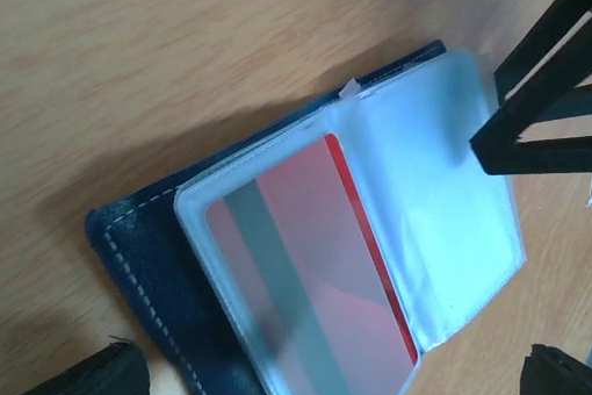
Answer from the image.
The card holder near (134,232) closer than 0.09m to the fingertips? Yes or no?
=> yes
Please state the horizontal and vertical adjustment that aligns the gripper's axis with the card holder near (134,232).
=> left: 0.044m, then up: 0.025m
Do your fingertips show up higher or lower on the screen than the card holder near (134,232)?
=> lower
